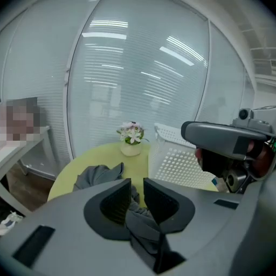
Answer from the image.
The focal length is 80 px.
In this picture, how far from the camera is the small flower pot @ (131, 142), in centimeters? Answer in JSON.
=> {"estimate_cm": 38.8}
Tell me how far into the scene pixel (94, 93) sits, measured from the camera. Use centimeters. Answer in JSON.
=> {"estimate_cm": 48.3}
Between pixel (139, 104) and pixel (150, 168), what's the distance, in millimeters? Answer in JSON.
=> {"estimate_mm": 457}
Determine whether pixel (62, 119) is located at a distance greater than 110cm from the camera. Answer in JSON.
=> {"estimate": false}
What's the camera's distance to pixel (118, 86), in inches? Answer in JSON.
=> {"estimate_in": 19.7}
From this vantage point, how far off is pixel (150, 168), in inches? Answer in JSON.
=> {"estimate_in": 13.1}
